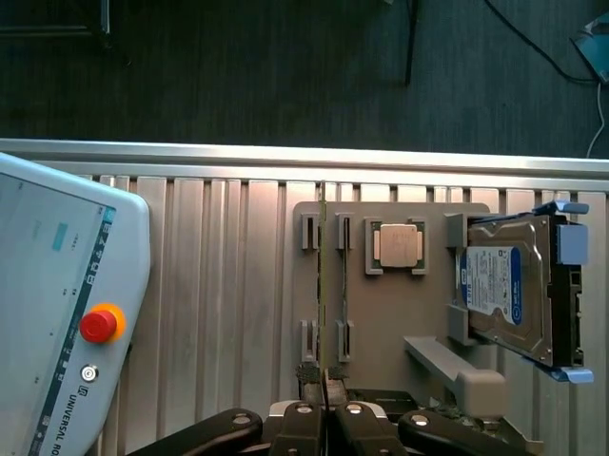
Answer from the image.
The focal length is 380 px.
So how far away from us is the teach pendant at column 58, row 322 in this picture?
Depth: 358 mm.
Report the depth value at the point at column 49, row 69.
Roughly 1244 mm.
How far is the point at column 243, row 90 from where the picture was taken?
Looks like 1263 mm.
